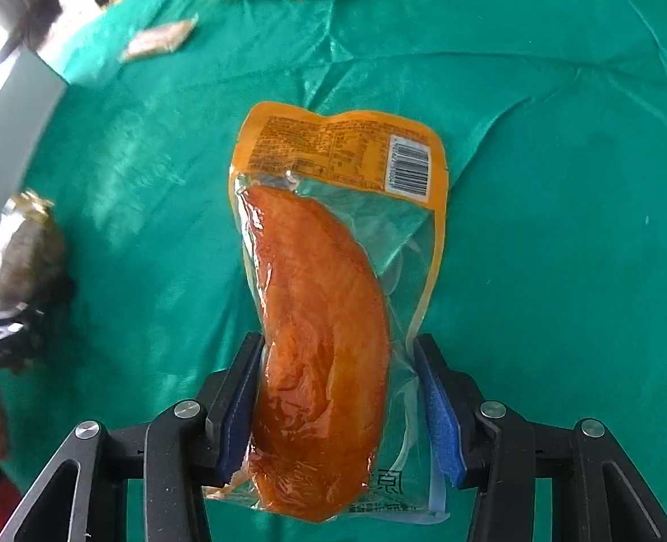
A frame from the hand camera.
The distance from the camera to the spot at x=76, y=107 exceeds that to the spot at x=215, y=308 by 12.8 centimetres.
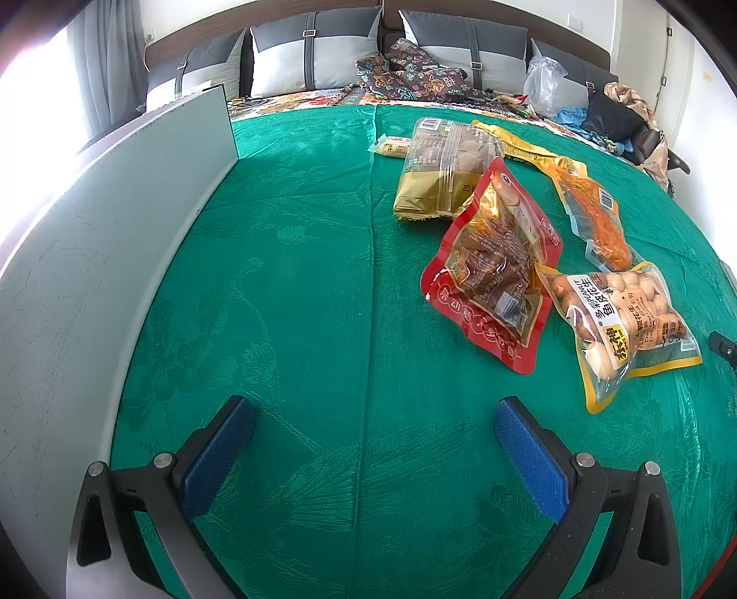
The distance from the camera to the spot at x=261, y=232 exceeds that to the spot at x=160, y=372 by 6.3 centimetres.
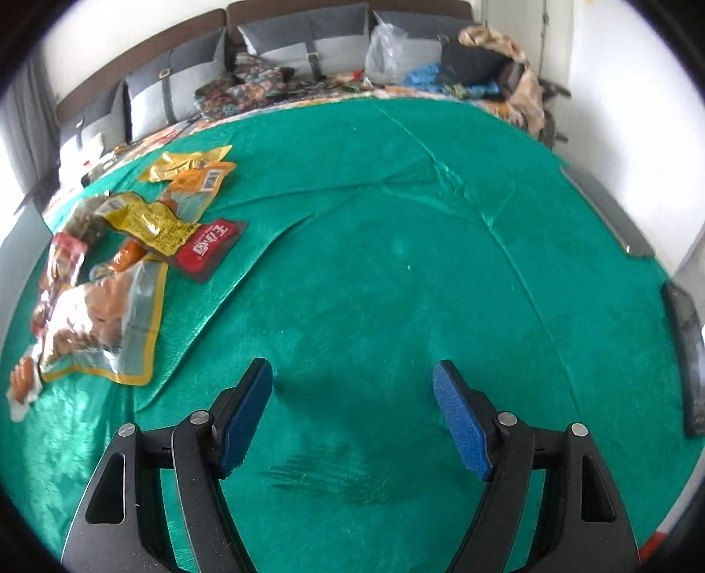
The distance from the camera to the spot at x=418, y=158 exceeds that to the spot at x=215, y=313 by 10.8 centimetres.
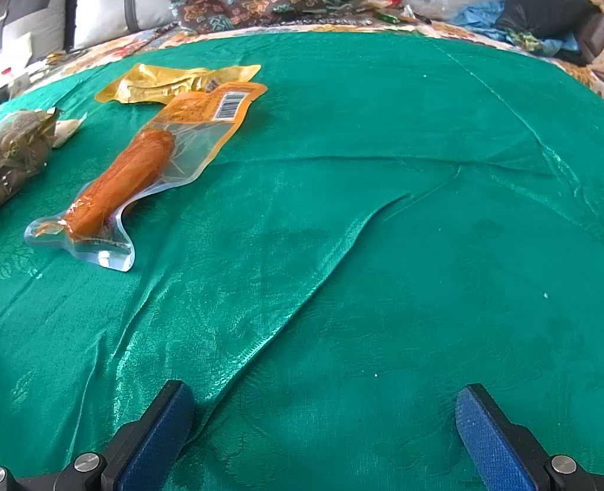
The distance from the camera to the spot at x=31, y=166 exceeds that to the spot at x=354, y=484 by 13.7 centimetres.
